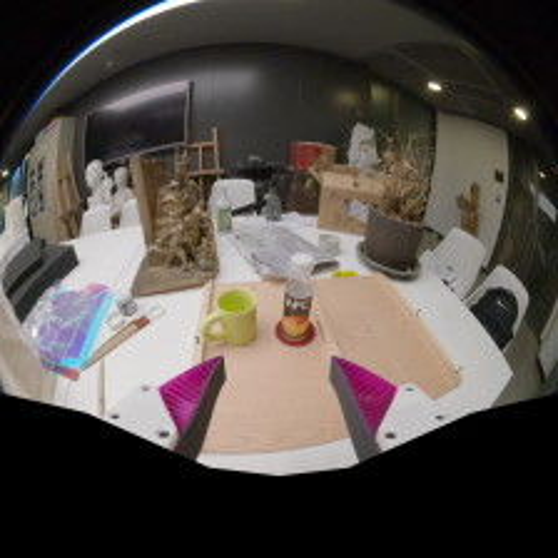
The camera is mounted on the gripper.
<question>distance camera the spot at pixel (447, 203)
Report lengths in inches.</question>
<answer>approx. 115.0 inches</answer>
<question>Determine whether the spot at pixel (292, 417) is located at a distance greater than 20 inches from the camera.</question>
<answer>nope</answer>
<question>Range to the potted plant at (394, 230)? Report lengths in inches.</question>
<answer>approx. 24.2 inches</answer>
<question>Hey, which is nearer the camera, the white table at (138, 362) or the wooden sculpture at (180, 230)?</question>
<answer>the white table</answer>
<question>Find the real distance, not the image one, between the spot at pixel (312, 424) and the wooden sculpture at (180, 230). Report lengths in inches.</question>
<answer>approx. 22.4 inches</answer>
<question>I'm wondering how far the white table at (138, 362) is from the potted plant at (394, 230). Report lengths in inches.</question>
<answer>approx. 31.0 inches</answer>
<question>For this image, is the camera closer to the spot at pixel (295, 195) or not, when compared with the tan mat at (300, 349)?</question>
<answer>nope</answer>
